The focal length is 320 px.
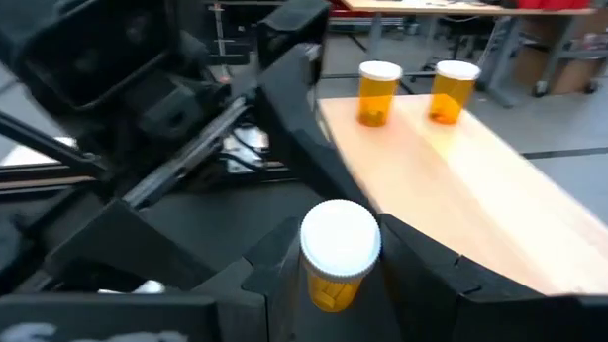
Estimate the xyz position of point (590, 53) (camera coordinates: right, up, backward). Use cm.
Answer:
(247.9, 101.8, -272.0)

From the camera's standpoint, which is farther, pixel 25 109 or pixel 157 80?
pixel 25 109

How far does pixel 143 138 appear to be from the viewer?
5.04 inches

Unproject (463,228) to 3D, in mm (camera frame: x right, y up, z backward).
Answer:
(130, -47, -258)

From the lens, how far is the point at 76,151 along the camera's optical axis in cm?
45.1

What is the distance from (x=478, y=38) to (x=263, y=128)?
3.251 metres

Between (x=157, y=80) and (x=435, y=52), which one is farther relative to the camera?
(x=435, y=52)

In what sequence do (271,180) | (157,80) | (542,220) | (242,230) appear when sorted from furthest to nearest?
(271,180) > (242,230) > (542,220) > (157,80)

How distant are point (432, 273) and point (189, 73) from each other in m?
0.116

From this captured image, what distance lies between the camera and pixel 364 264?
98 mm

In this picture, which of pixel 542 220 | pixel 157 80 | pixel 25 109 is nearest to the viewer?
pixel 157 80

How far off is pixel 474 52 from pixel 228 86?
3441 mm

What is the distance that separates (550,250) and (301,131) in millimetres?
233

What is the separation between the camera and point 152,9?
10.5 cm

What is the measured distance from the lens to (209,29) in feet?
10.987

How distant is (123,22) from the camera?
3.96 inches

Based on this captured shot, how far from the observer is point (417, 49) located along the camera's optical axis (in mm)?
3590

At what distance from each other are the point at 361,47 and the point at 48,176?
12.485ft

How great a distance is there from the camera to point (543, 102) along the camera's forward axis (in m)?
2.822

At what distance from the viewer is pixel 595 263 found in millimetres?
234

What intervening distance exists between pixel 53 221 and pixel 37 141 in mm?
415

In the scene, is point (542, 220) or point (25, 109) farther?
point (25, 109)

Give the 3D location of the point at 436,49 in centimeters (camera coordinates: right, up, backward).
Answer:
(137.8, 126.9, -330.7)
